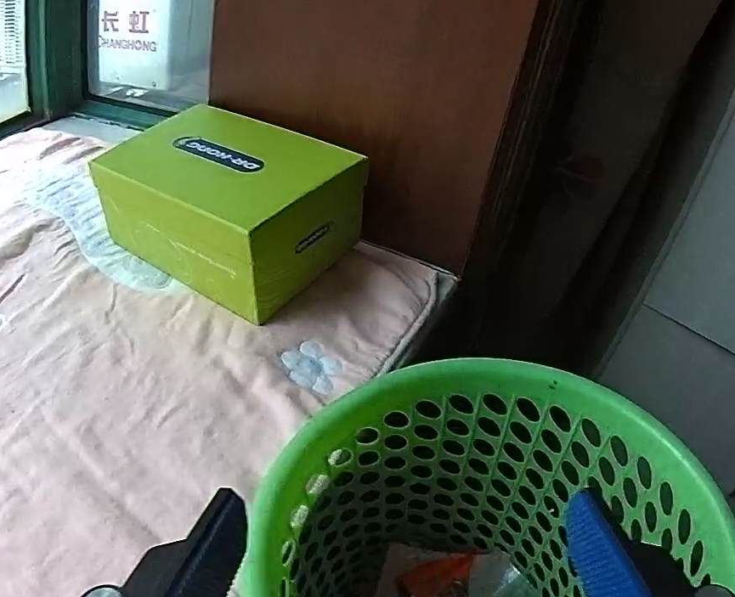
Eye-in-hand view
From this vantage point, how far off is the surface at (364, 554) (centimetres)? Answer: About 36.2 centimetres
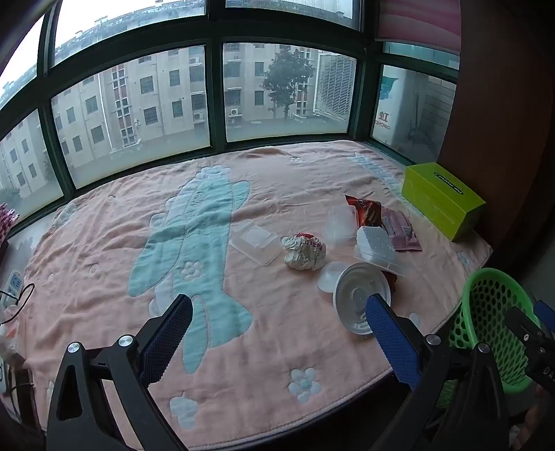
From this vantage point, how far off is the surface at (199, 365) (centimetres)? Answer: About 21.2 centimetres
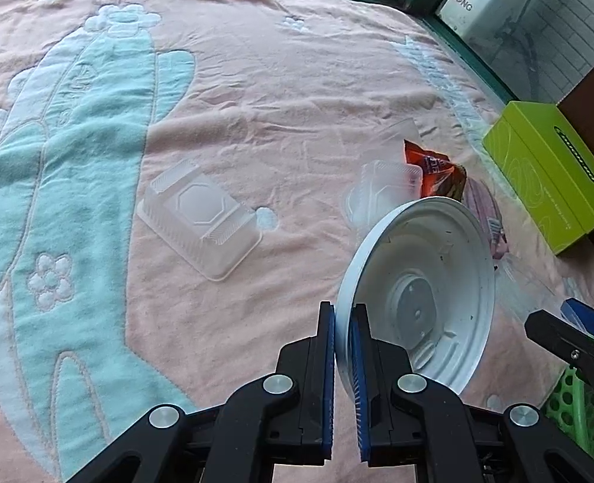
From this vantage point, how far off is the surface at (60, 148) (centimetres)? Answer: About 24.4 centimetres
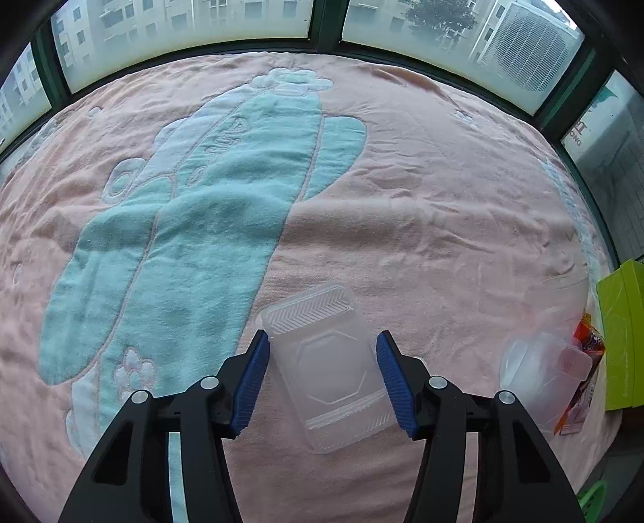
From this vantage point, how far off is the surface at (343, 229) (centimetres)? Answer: About 15.8 centimetres
